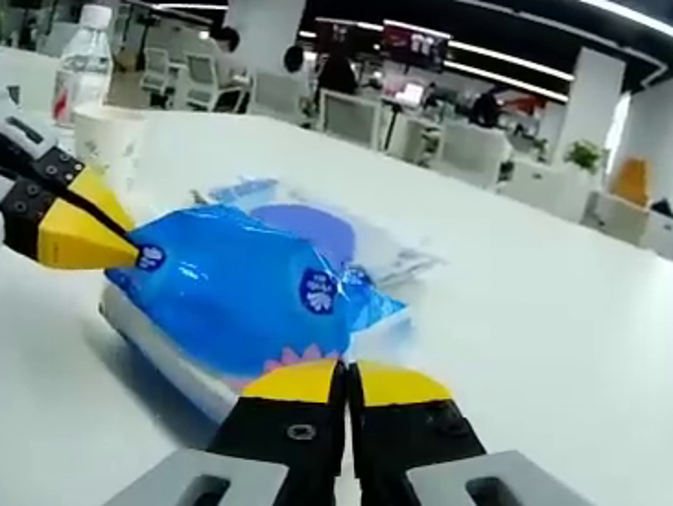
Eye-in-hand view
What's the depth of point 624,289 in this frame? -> Approximately 0.47 metres
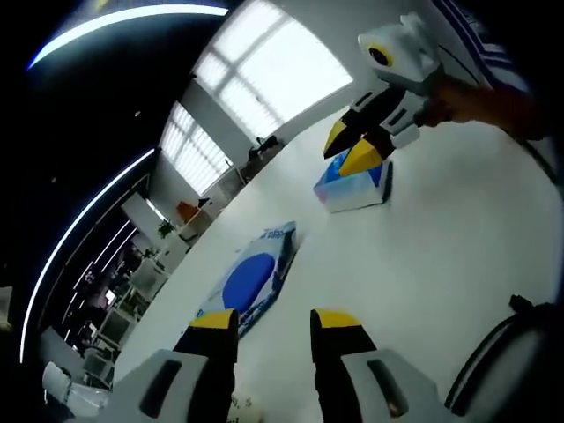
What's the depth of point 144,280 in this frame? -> Approximately 2.03 metres
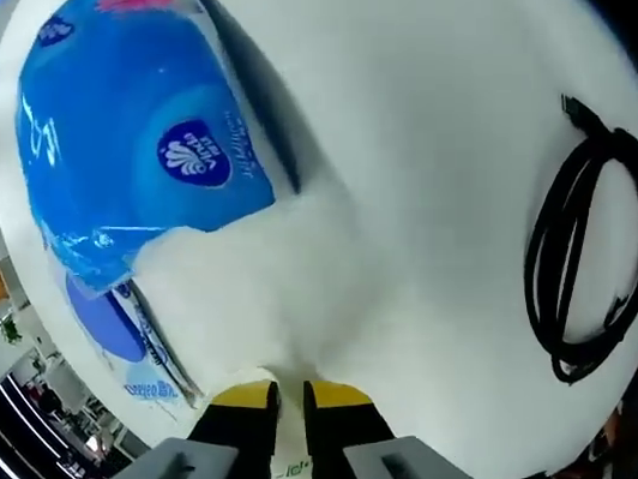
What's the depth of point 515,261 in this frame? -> Approximately 0.09 metres
